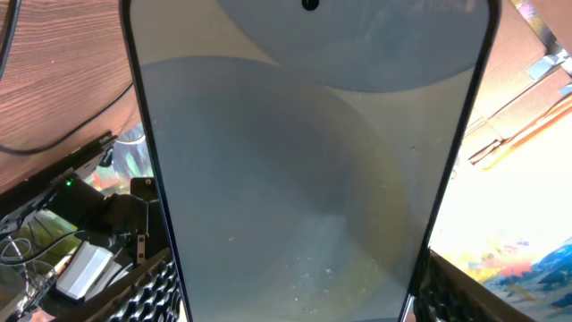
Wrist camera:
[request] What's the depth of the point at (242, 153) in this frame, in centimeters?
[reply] 7.0 centimeters
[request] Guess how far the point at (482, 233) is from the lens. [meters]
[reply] 1.124 meters
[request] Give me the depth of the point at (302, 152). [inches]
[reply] 2.7 inches
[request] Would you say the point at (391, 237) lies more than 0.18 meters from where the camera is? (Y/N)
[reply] N
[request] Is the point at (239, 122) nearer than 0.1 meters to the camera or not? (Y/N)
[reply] Y
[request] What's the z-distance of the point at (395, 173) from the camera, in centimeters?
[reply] 7.1 centimeters
